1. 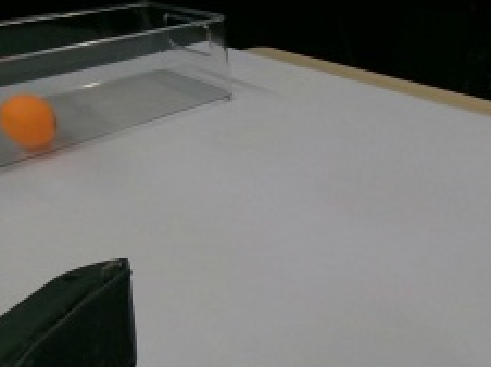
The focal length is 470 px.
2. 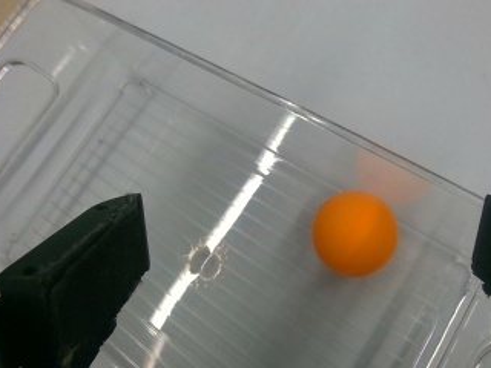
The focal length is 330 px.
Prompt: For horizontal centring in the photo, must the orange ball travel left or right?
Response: left

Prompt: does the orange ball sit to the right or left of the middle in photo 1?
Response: left

